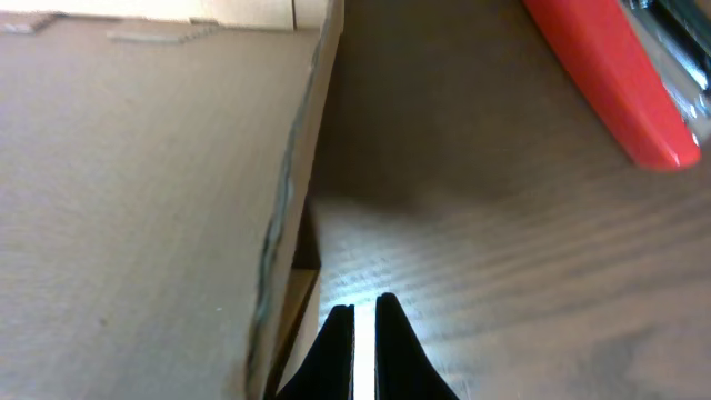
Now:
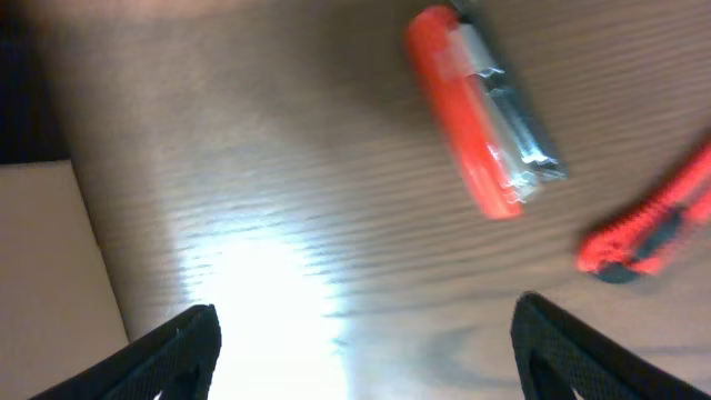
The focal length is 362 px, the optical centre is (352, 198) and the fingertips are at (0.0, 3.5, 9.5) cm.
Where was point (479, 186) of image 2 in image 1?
[653, 131]
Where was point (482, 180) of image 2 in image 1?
[657, 124]
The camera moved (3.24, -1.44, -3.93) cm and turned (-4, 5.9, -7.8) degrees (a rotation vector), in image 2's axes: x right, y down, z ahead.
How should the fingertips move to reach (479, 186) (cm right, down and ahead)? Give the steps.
Match in image 1: (653, 131)
Lens distortion: small
Corrected for the turn = (653, 131) rotated by (4, -5.9, 7.8) degrees = (605, 147)
Disparity in x = 605 - 479 = 126 px
Pixels from centre = 605 - 352 = 253 px
Depth = (focal length * move right - pixels from centre * move ahead) / disparity = (362 * 3.24 - 253 * (-3.93)) / 126 = (1172.88 - (-994.29)) / 126 = 2167.17 / 126 = 17.2 cm
Right of the camera = (x - centre x) * depth / focal length = (479 - 352) * 17.2 / 362 = 6.0 cm
Down from the camera = (y - centre y) * depth / focal length = (186 - 198) * 17.2 / 362 = -0.6 cm
From the fingertips = (right, down, depth) - fingertips = (6.0, -0.6, 17.2) - (0.0, 3.5, 9.5) = (6.0, -4.1, 7.7) cm
If I closed now, would that point be between the fingertips? no
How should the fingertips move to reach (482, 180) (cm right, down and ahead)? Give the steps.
Match in image 1: (657, 124)
Lens distortion: small
Corrected for the turn = (657, 124) rotated by (4, -5.9, 7.8) degrees = (610, 141)
Disparity in x = 610 - 482 = 128 px
Pixels from centre = 610 - 352 = 258 px
Depth = (focal length * move right - pixels from centre * move ahead) / disparity = (362 * 3.24 - 258 * (-3.93)) / 128 = (1172.88 - (-1013.94)) / 128 = 2186.82 / 128 = 17.1 cm
Right of the camera = (x - centre x) * depth / focal length = (482 - 352) * 17.1 / 362 = 6.1 cm
Down from the camera = (y - centre y) * depth / focal length = (180 - 198) * 17.1 / 362 = -0.9 cm
From the fingertips = (right, down, depth) - fingertips = (6.1, -0.9, 17.1) - (0.0, 3.5, 9.5) = (6.1, -4.4, 7.6) cm
If I closed now, would that point be between the fingertips? no
